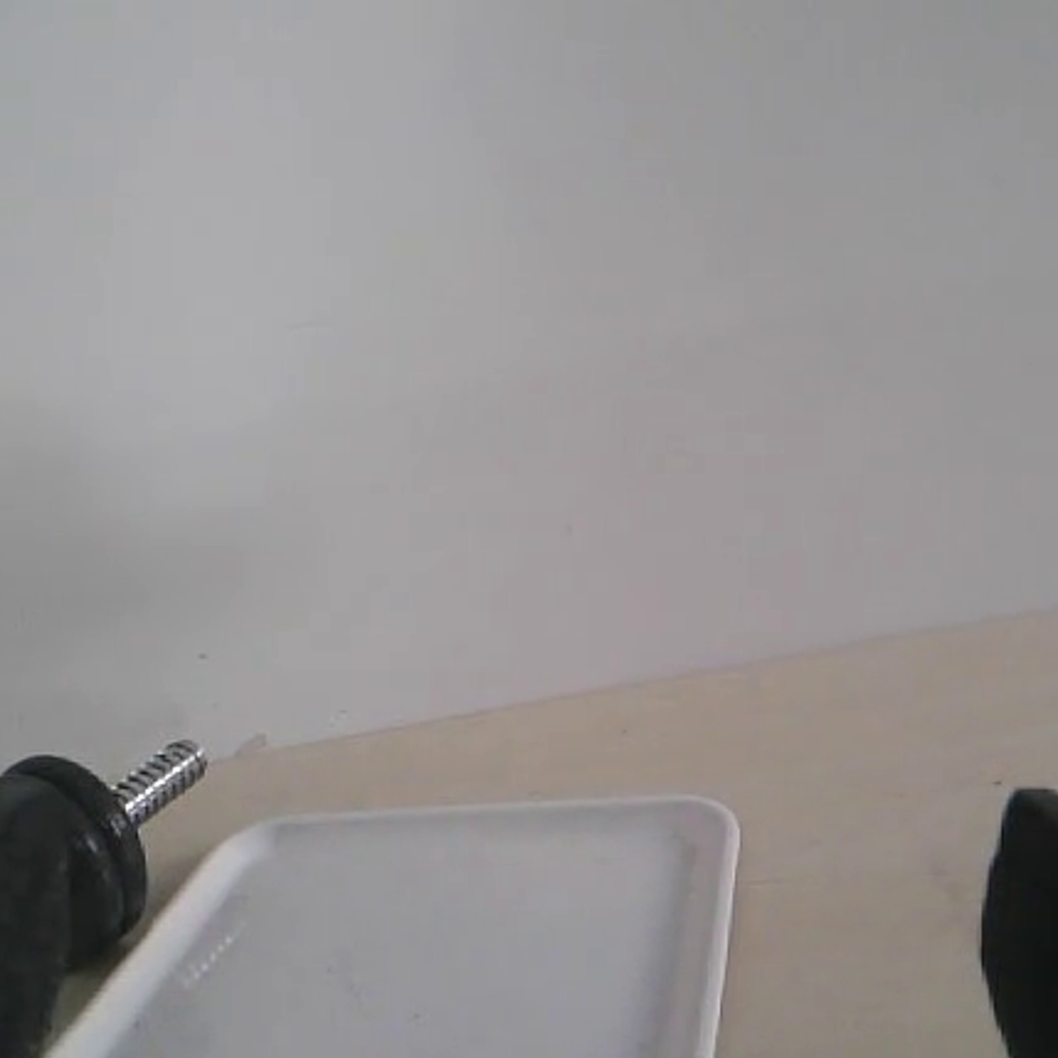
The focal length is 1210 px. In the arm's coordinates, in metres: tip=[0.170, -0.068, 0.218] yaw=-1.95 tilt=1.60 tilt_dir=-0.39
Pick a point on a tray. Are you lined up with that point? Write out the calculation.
Tray: at (425, 975)
Going straight down, the gripper lands: below the picture
Error right in the picture ~ -0.097 m
Error up in the picture ~ 0.310 m
Picture right, in the arm's axes = (cos(yaw), sin(yaw)) = (cos(-1.95), sin(-1.95)) = (-0.370, -0.929)
Picture up, in the arm's axes = (-sin(yaw), cos(yaw)) = (0.929, -0.370)
Move = error right * picture right + error up * picture up = -0.097 * (-0.370, -0.929) + 0.310 * (0.929, -0.370) = (0.324, -0.025) m
New position = tip + move = (0.170, -0.068) + (0.324, -0.025) = (0.494, -0.093) m
Length of the move = sqrt(0.324**2 + (-0.025)**2) = 0.325 m
Lined up (within 0.02 m)? 0.325 >= 0.02, so no
